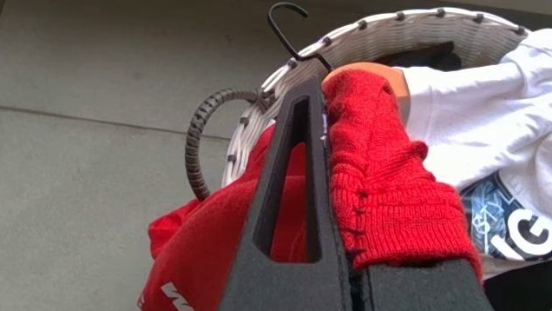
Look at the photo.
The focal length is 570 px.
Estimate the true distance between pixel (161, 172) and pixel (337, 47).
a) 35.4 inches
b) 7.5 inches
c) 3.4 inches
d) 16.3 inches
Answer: d
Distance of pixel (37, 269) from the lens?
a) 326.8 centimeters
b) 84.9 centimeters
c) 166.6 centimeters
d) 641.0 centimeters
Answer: b
